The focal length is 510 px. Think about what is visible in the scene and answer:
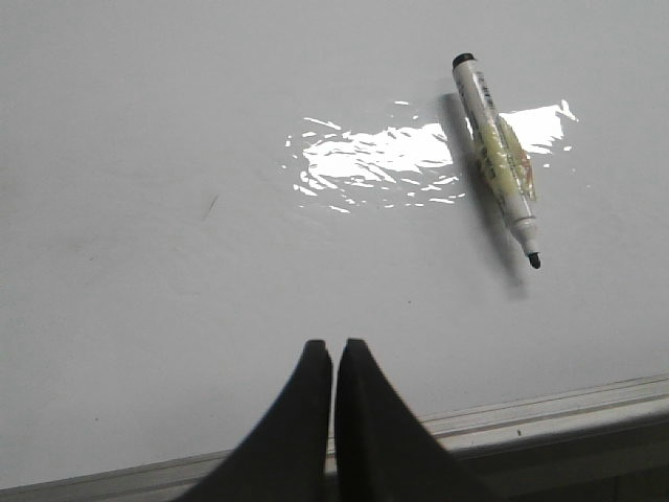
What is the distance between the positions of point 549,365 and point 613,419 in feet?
0.119

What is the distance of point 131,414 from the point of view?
0.235 m

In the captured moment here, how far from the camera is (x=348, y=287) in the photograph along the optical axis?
261 mm

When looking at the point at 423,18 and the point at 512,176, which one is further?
the point at 423,18

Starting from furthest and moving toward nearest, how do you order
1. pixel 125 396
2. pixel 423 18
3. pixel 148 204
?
pixel 423 18, pixel 148 204, pixel 125 396

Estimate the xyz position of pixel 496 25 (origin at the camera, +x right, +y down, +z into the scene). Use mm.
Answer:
(100, -127, 324)

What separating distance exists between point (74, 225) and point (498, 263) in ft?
0.715

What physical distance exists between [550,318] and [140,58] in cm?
26.6

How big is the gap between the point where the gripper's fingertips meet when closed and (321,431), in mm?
38

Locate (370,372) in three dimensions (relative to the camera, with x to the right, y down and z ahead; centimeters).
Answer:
(0.7, 2.7, 9.6)

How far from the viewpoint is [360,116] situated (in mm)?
296

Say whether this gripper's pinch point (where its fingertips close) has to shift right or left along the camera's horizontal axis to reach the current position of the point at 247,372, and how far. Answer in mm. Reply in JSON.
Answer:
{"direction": "left", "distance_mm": 41}

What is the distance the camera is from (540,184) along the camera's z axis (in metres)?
0.287

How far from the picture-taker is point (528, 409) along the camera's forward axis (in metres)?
0.245

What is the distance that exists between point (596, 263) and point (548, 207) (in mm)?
37

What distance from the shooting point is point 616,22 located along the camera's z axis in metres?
0.330

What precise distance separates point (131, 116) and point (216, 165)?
0.185 ft

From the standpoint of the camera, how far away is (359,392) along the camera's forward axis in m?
0.089

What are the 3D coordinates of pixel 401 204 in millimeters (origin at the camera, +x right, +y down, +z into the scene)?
(36, -14, 278)

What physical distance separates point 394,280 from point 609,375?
112 mm

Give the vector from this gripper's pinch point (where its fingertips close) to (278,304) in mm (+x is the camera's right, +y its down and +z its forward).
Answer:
(-28, 4, 139)

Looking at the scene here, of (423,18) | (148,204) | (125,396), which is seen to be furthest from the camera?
(423,18)

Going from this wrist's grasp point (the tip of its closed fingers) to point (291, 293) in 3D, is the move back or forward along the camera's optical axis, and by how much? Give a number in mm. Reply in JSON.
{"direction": "forward", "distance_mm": 142}

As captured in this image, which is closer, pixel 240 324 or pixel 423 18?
pixel 240 324

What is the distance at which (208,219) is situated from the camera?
269 millimetres

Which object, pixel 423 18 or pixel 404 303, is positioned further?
pixel 423 18

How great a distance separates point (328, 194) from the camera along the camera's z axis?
27.8cm
